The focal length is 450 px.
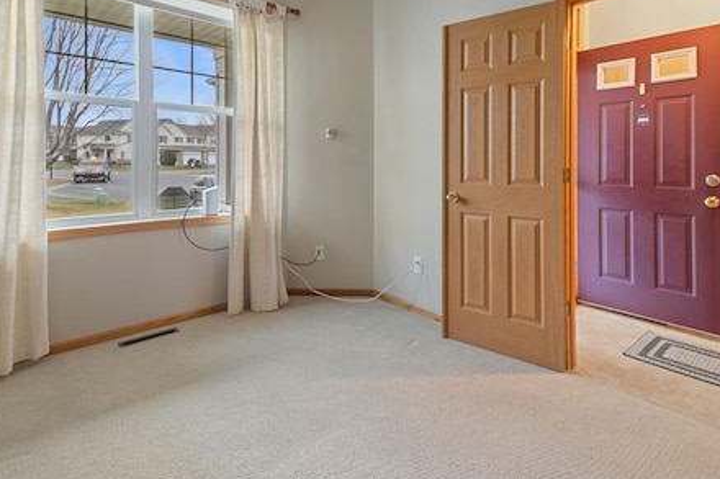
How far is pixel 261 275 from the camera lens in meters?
3.61

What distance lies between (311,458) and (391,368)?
2.87ft

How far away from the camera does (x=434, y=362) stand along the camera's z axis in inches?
104

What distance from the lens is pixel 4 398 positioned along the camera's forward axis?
231 centimetres

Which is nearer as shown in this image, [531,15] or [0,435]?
[0,435]

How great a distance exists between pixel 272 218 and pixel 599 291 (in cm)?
269

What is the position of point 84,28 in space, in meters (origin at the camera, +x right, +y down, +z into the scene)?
(-1.78, -1.38, 2.94)

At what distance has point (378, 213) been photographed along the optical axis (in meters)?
3.82

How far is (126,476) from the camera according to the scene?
171cm

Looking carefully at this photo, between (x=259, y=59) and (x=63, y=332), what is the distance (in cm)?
231

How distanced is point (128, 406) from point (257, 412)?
24.8 inches

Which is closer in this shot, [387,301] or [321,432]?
[321,432]

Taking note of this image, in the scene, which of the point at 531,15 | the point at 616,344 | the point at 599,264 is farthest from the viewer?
the point at 599,264

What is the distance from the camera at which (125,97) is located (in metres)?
3.11

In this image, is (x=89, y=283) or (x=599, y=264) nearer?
(x=89, y=283)

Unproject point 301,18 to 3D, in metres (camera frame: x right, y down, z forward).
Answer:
(-0.48, -1.88, 3.72)

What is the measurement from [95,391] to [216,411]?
70cm

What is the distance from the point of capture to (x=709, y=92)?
9.15 feet

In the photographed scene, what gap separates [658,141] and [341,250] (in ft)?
8.43

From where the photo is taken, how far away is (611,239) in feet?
11.1

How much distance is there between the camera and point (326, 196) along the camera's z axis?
3.87 meters

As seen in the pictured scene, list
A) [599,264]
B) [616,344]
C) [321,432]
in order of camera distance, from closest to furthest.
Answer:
[321,432] < [616,344] < [599,264]

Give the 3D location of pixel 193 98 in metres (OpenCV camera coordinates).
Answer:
(-1.26, -1.08, 3.44)
